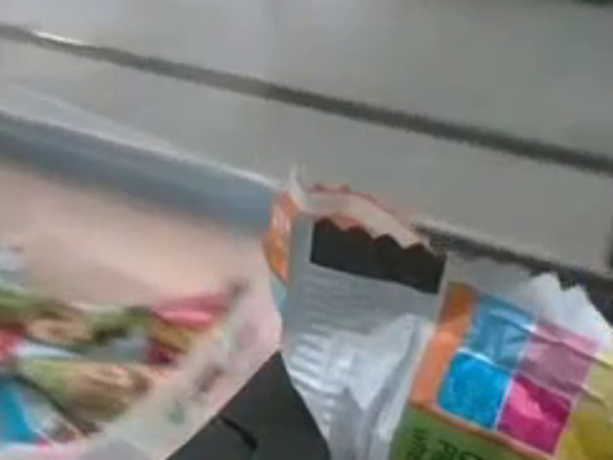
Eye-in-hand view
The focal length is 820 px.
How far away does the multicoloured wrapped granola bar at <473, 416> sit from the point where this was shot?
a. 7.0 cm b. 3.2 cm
a.
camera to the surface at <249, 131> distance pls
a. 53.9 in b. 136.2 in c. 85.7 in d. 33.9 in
c.
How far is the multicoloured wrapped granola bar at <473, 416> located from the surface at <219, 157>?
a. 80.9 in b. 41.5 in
a.
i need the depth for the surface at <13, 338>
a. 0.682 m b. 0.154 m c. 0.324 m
c.
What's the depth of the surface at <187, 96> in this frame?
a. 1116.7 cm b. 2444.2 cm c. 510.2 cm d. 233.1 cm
d.
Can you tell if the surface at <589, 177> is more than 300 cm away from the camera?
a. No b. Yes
a.
